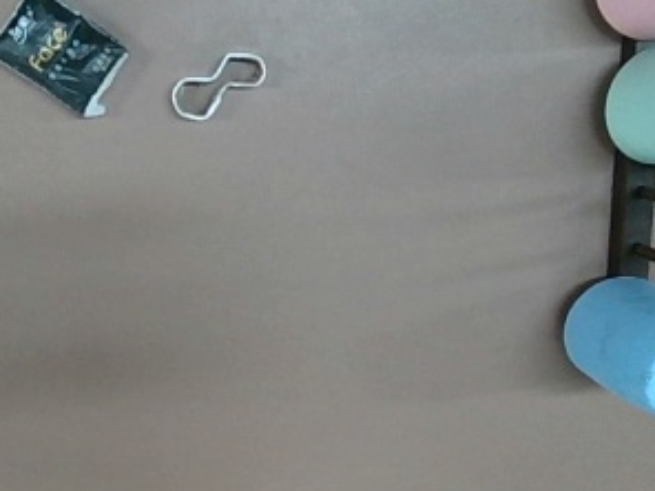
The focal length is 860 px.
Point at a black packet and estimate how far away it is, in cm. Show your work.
Pixel: (49, 43)
Opposite edges: (10, 17), (110, 84)
Apparent size = √((110 − 10)² + (84 − 17)²) = 120 px
True size ≈ 7.7 cm
Distance = focal length × true size ÷ apparent size = 860 × 7.7 ÷ 120 = 55.2 cm
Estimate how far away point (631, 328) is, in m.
0.537
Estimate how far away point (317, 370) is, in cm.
63.8
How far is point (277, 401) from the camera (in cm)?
64.5
